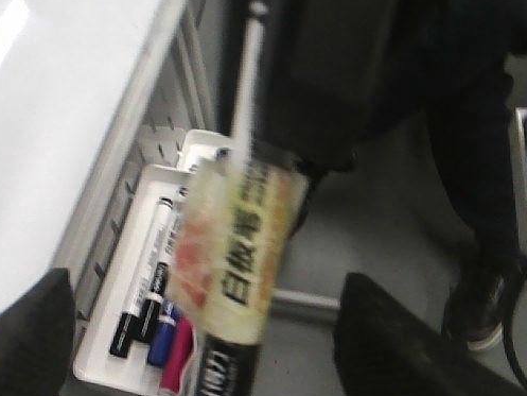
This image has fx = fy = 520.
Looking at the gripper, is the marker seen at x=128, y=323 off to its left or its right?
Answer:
Left
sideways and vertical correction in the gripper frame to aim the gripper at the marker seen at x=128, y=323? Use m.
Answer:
0.060 metres left; 0.205 metres down
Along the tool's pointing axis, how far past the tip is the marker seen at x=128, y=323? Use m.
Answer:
0.260 metres
